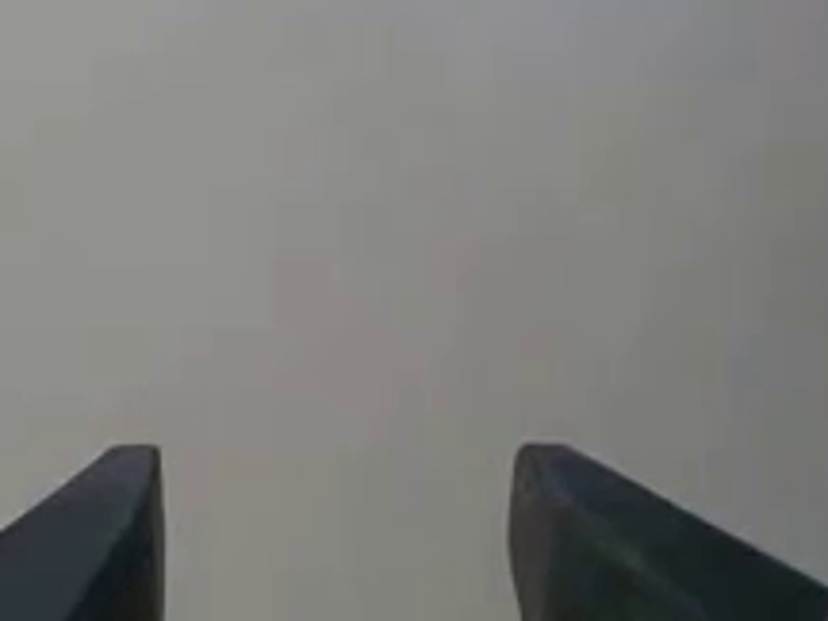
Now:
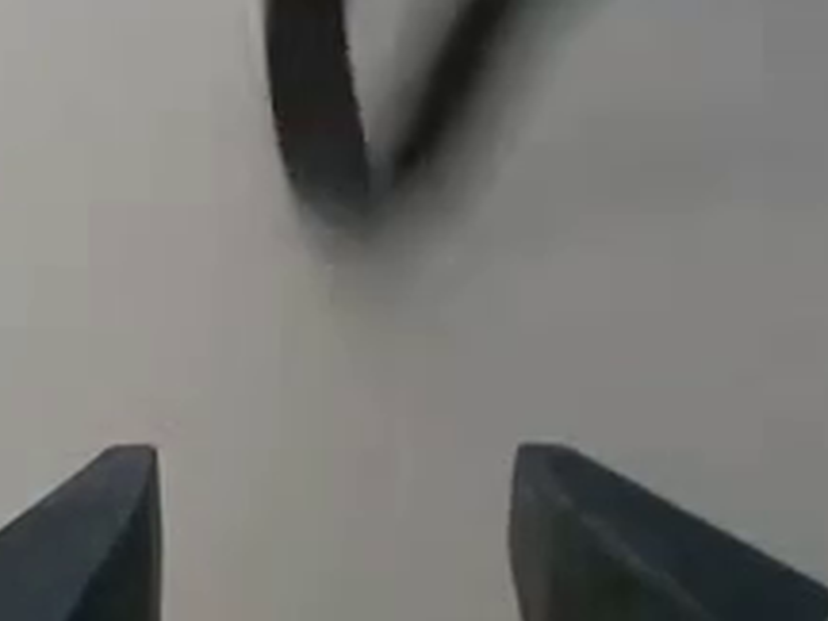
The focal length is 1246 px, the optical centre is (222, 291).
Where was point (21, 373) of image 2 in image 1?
out of view
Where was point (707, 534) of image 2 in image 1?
on the gripper
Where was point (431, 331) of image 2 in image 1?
hidden
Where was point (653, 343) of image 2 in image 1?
out of view
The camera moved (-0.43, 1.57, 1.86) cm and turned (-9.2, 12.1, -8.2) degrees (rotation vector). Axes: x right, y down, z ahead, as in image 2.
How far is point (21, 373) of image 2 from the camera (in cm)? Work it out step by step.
Same point in image 1: out of view, so can't triangulate
Depth ≈ 18.3 cm
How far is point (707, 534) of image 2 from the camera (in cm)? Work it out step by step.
Same point in image 1: it moves with the camera, so can't triangulate
Depth ≈ 8.7 cm
